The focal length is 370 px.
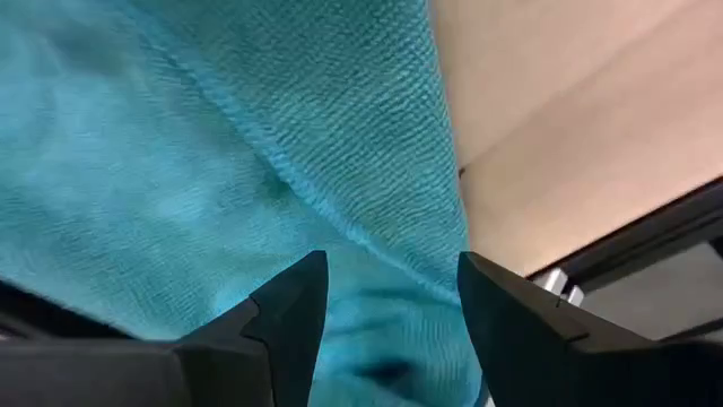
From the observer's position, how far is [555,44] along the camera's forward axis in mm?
91

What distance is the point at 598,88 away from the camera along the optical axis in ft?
0.317

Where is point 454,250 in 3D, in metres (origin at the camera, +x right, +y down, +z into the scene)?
(0.029, 0.014, 0.117)

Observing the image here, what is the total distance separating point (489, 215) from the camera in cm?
12.3

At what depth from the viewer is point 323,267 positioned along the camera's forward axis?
94 mm

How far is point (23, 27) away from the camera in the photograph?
0.315 ft

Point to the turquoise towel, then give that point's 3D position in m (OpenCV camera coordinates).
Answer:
(226,170), at (-0.043, -0.011, 0.115)

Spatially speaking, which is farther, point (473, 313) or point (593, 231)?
point (593, 231)

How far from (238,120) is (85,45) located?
1.80 inches

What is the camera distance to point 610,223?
0.121 m

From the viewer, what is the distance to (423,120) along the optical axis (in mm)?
97

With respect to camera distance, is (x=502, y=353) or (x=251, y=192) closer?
(x=502, y=353)

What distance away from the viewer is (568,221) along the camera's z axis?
122 millimetres

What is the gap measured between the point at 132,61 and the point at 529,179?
0.394 ft

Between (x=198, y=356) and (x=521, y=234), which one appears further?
(x=521, y=234)

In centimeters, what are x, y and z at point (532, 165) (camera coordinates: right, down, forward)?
(5.2, -1.2, 11.1)

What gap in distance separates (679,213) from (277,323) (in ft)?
0.419

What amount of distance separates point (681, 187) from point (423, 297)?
8.8 cm
